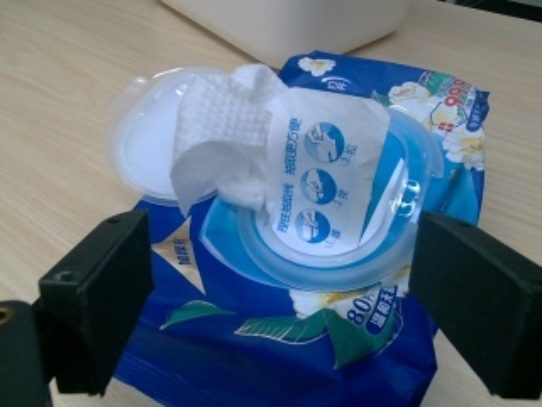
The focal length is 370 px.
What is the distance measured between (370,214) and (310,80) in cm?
8.4

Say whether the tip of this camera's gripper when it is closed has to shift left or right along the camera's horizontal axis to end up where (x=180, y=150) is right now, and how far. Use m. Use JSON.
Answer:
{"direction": "left", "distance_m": 0.032}

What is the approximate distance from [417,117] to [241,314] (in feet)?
0.41

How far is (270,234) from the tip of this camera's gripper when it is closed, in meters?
0.04

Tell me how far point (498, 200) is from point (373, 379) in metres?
0.16

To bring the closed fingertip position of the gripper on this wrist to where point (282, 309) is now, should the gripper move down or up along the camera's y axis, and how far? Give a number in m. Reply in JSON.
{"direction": "down", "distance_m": 0.031}

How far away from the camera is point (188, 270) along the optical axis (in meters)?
0.13

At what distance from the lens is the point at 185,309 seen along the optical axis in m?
0.12

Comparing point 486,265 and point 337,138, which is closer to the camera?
point 486,265

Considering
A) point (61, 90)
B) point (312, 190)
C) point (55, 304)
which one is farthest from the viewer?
point (61, 90)

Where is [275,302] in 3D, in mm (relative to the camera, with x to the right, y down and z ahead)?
(1, 36, 134)

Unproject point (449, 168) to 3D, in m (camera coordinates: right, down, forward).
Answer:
(0.073, -0.014, 0.157)

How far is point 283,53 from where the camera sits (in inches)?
11.33

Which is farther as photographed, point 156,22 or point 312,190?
point 156,22

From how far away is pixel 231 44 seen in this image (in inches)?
13.34

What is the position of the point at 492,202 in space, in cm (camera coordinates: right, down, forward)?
(12.9, 0.0, 22.4)

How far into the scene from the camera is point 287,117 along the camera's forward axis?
136 mm

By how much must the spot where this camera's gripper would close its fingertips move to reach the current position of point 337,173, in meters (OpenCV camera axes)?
(0.023, -0.017, 0.022)

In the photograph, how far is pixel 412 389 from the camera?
0.363 ft

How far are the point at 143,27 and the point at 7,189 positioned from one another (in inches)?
8.83

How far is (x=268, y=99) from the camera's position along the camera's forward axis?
0.542 feet

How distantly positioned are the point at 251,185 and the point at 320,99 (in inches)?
1.73

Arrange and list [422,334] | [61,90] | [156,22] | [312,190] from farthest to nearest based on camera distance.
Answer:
1. [156,22]
2. [61,90]
3. [312,190]
4. [422,334]

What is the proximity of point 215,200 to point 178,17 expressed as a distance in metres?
0.29

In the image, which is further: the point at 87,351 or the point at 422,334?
the point at 422,334

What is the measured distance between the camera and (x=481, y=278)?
76 millimetres

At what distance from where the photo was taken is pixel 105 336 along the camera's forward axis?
6.8 cm
